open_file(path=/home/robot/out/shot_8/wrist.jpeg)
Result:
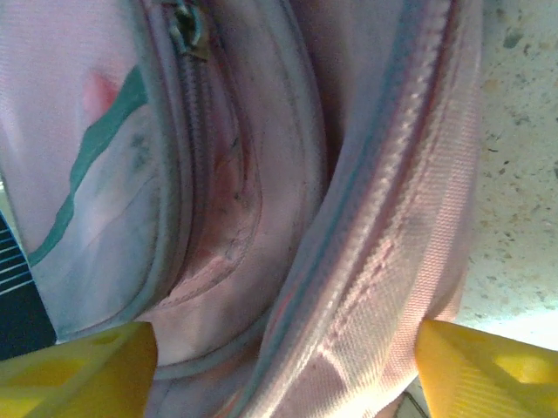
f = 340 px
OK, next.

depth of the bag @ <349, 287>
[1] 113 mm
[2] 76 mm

[2]

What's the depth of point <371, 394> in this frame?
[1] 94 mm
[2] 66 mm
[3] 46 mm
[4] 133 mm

[1]

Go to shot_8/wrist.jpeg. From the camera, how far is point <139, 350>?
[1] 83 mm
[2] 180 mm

[1]

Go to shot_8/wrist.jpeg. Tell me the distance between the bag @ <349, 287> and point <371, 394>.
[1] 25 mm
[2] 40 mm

[2]

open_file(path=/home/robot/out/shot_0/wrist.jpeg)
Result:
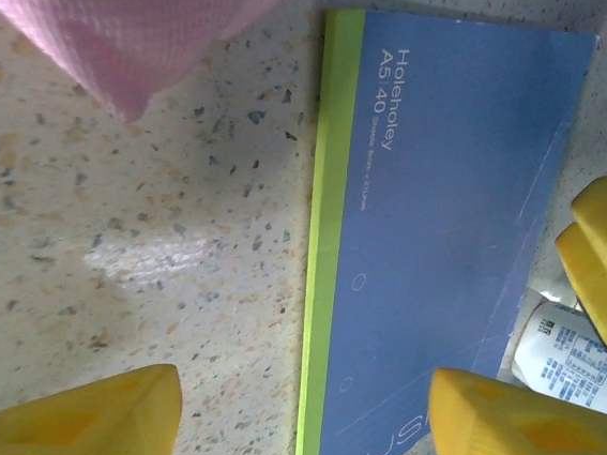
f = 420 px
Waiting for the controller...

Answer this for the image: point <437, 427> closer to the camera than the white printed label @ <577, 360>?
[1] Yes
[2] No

[1]

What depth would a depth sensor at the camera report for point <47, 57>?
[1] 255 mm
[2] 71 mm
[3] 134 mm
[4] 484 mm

[2]

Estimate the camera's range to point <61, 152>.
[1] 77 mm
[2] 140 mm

[1]

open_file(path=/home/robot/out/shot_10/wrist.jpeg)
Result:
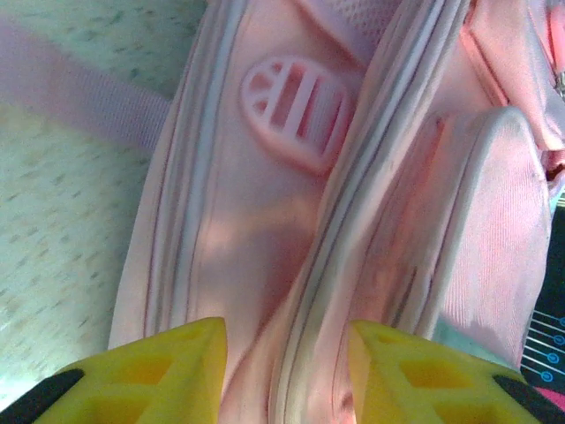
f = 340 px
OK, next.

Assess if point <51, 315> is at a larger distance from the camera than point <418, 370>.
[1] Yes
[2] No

[1]

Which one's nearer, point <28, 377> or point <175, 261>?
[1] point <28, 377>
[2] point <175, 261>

[2]

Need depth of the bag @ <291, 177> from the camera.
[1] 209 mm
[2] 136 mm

[2]

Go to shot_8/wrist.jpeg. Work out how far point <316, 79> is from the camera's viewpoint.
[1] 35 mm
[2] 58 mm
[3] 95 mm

[3]

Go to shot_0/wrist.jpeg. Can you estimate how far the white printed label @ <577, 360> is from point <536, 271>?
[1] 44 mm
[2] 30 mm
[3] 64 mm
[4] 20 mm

[3]

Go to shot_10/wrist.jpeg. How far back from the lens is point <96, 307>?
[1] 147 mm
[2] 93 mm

[1]

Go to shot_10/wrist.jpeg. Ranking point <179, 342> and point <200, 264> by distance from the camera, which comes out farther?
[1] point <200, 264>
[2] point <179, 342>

[1]

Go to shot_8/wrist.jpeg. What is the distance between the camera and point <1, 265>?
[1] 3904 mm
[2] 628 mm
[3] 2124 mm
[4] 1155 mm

[2]

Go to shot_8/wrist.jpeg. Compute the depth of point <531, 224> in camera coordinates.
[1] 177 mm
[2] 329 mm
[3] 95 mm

[3]

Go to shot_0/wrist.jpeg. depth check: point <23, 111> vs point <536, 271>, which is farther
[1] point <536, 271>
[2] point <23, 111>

[1]

